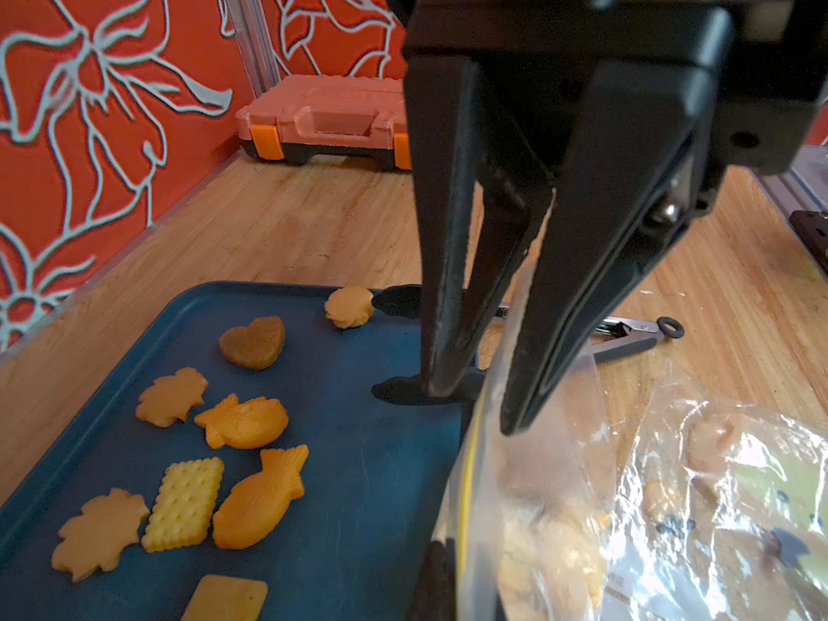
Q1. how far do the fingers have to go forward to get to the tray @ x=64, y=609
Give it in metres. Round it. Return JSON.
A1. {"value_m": 0.06}

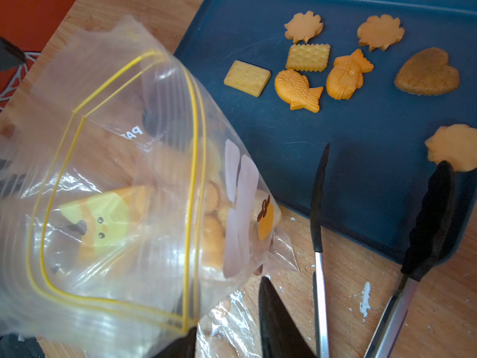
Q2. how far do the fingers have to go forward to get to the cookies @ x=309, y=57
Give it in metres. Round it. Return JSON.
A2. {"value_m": 0.22}

